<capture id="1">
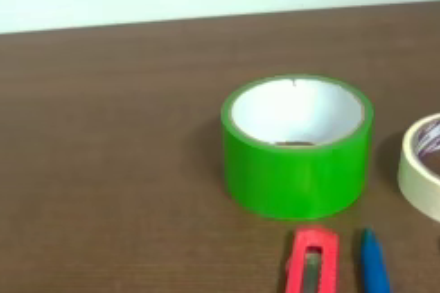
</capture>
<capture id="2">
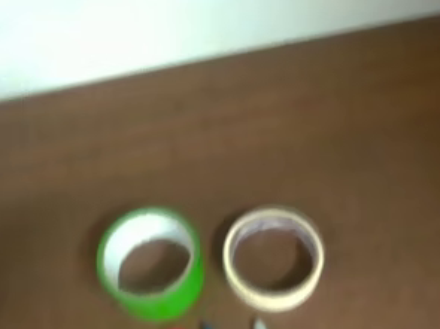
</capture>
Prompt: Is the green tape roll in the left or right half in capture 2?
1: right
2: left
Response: 2: left

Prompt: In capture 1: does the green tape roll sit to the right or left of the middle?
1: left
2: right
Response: 2: right

